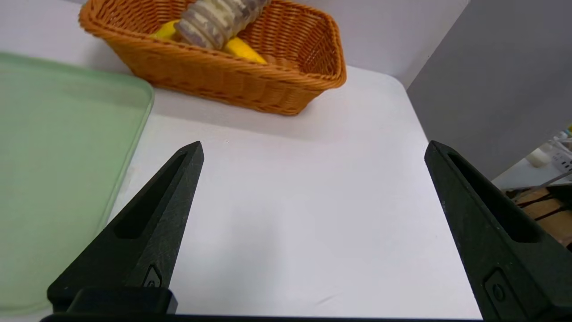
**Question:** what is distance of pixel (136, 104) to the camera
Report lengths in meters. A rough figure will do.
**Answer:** About 0.34 meters

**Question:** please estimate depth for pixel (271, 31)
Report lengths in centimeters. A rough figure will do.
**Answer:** About 45 centimeters

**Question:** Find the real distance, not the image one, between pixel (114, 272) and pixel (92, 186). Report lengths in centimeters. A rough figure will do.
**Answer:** About 25 centimeters

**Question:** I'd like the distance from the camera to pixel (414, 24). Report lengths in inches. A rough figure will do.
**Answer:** About 20 inches

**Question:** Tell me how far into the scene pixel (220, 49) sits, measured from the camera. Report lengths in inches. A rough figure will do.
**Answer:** About 15 inches

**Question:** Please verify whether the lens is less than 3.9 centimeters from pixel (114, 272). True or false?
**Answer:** False

